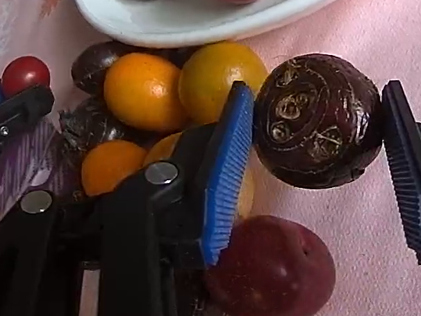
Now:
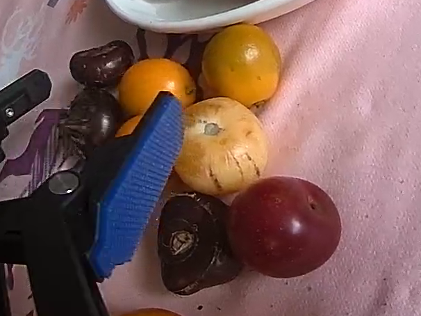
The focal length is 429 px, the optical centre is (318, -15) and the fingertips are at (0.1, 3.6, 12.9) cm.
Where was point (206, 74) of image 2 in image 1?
[182, 99]
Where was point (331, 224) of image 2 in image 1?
[325, 274]
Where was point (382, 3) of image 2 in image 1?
[389, 18]
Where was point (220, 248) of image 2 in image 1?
[201, 297]
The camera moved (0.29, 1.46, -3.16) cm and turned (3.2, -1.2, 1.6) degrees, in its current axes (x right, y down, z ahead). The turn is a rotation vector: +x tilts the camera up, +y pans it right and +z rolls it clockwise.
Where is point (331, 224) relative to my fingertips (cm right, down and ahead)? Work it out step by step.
Same point in image 1: (325, 274)
Lens distortion: too large to triangulate
Depth: about 13.0 cm
Right of the camera: about 0.4 cm
Down from the camera: about 8.1 cm
Offset = (right, down, depth) - fingertips = (0.4, 8.1, 13.0) - (0.1, 3.6, 12.9) = (0.3, 4.5, 0.1) cm
Would the fingertips close on that exact spot? no
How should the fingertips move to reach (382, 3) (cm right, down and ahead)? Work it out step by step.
Same point in image 1: (389, 18)
Lens distortion: small
Without the rotation = (389, 18) rotated by (-3.2, 1.2, -1.6) degrees = (400, 40)
Disparity in y = 40 - 3 = 37 px
Pixels from centre = 40 - (-15) = 55 px
Depth = (focal length * move down - pixels from centre * move ahead) / disparity = (429 * 1.46 - 55 * (-3.16)) / 37 = (626.34 - (-173.8)) / 37 = 800.14 / 37 = 21.6 cm
Right of the camera = (x - centre x) * depth / focal length = (382 - 318) * 21.6 / 429 = 3.2 cm
Down from the camera = (y - centre y) * depth / focal length = (3 - (-15)) * 21.6 / 429 = 0.9 cm
Offset = (right, down, depth) - fingertips = (3.2, 0.9, 21.6) - (0.1, 3.6, 12.9) = (3.1, -2.7, 8.7) cm
Would the fingertips close on that exact spot? no
